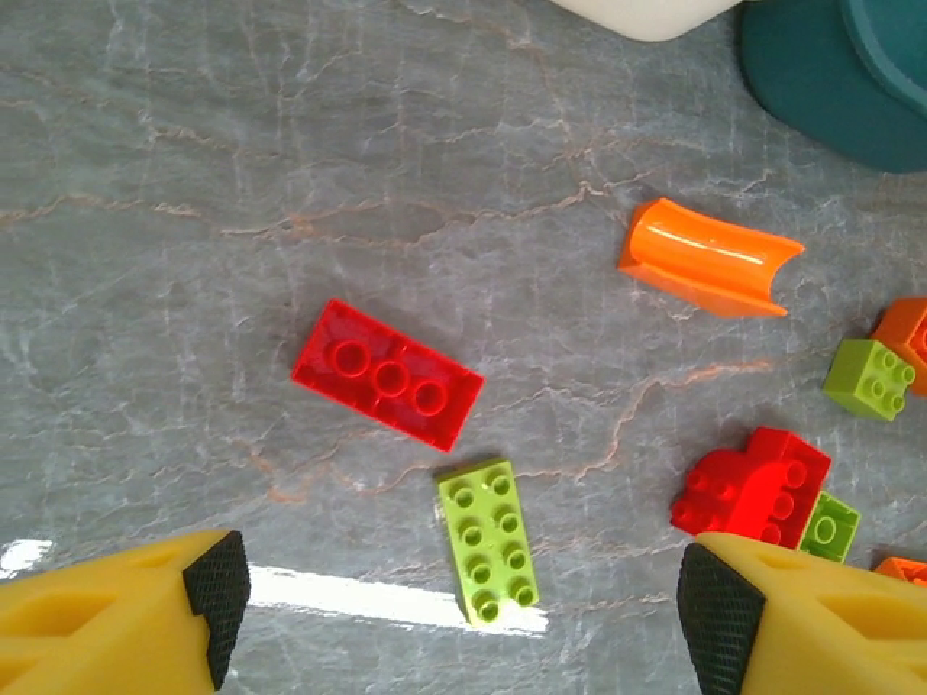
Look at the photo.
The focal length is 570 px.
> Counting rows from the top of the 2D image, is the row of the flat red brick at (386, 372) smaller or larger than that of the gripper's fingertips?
Smaller
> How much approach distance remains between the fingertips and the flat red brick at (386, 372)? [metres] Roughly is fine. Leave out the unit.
0.11
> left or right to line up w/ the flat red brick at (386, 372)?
left
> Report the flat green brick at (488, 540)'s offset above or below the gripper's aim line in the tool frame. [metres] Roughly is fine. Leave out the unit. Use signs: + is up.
-0.10
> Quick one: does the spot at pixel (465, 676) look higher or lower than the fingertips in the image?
Lower
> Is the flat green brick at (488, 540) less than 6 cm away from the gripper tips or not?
Nope
